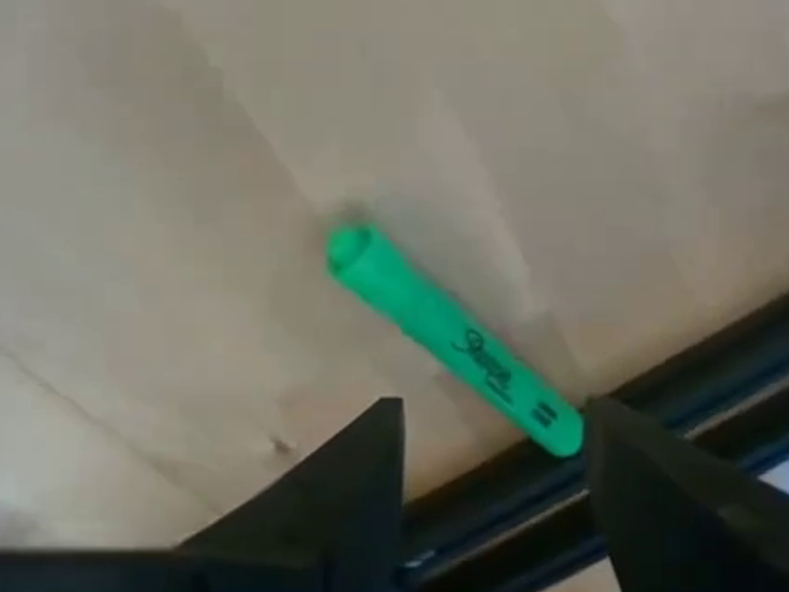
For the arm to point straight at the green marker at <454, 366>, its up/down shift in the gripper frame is 0.025 metres down.
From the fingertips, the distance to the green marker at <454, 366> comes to 0.089 metres.
